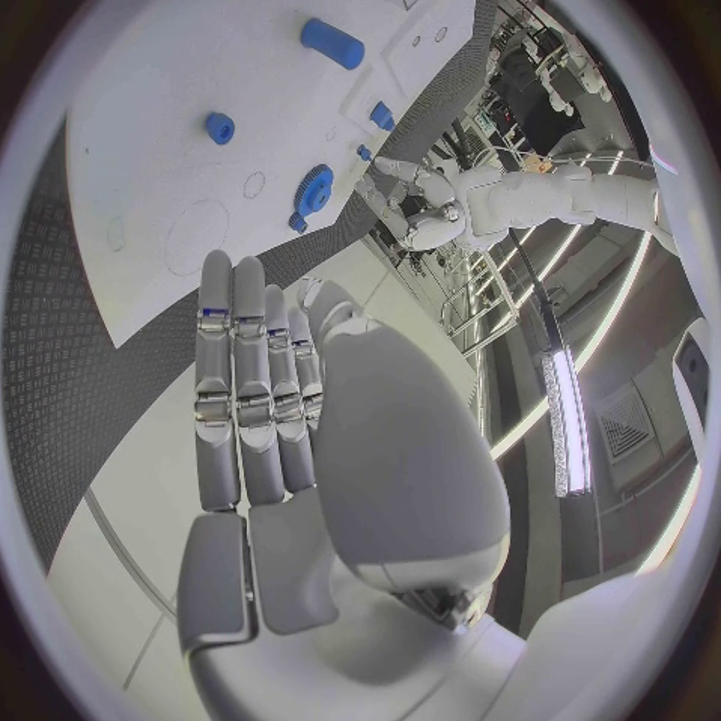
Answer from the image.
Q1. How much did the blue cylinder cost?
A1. I can't tell the blue cylinder's cost from a photo.

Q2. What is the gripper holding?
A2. The robot hand isn't holding anything.

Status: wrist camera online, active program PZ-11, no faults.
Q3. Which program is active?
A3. The active program is PZ-11.

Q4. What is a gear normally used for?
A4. A gear is normally used to transmit motion and force between rotating parts.

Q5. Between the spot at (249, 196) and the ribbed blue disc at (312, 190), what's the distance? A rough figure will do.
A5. 3 inches

